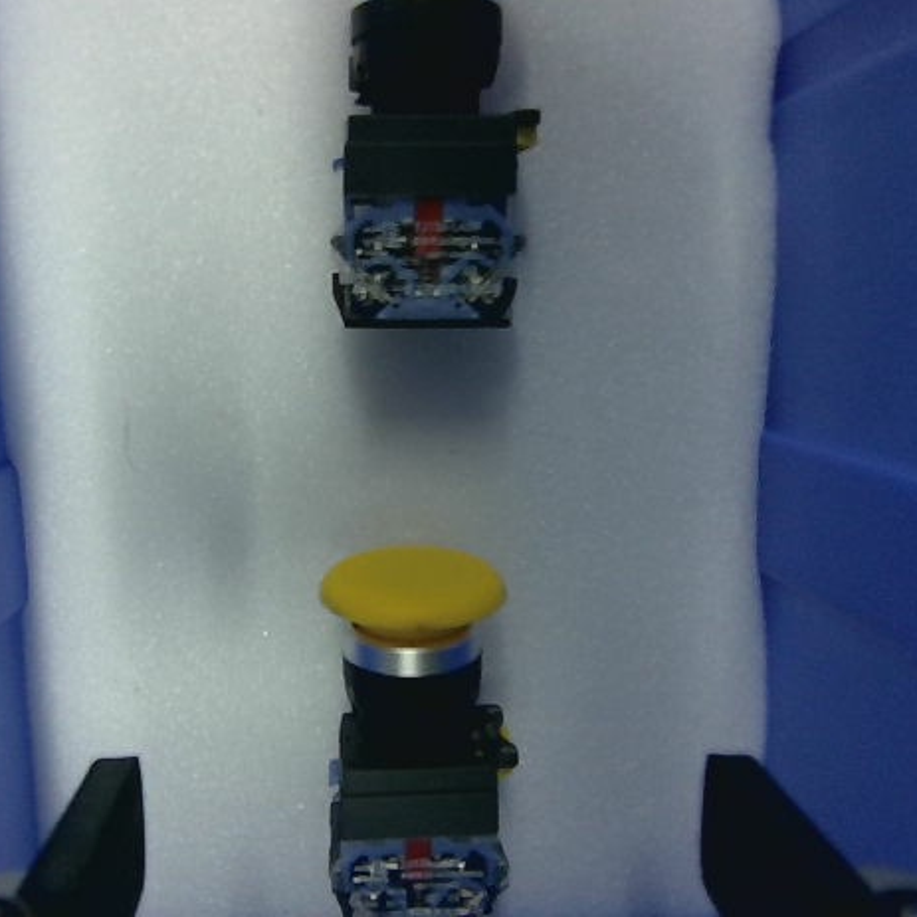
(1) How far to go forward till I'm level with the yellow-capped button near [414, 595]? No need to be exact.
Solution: approximately 3 centimeters
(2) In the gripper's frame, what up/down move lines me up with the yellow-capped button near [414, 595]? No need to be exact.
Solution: up: 2 centimeters
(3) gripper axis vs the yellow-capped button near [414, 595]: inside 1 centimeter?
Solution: no
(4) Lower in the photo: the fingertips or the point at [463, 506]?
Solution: the fingertips
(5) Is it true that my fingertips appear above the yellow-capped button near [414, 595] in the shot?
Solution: no
